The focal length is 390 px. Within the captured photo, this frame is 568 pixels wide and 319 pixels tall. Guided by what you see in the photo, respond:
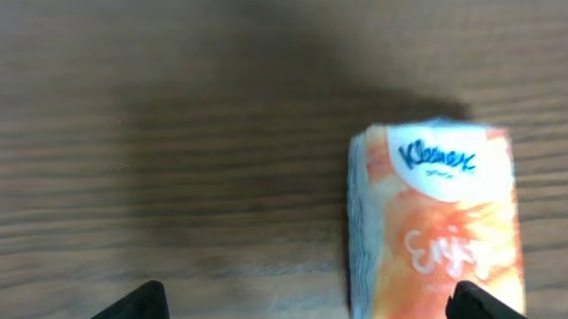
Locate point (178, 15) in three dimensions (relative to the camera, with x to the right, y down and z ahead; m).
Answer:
(-0.042, -0.057, 0.159)

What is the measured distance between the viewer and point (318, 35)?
0.163m

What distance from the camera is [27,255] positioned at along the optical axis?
14.2 cm

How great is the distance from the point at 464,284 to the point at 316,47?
0.360 ft

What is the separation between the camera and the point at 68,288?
0.142 meters

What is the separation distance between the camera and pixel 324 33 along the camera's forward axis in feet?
0.537

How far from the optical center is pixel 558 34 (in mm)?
174

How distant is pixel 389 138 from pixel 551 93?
0.316 feet

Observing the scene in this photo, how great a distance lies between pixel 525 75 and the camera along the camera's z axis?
169mm

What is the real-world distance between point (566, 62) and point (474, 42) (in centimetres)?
4.6

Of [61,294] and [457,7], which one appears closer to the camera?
[61,294]

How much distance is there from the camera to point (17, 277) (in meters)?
0.141

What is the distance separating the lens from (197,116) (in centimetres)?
15.4

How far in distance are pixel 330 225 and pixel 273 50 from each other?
74 mm

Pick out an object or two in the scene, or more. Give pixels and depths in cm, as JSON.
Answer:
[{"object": "pack", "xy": [435, 238], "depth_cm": 12.1}]

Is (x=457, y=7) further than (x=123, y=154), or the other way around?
(x=457, y=7)

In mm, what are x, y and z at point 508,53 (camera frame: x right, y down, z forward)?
(100, -47, 170)
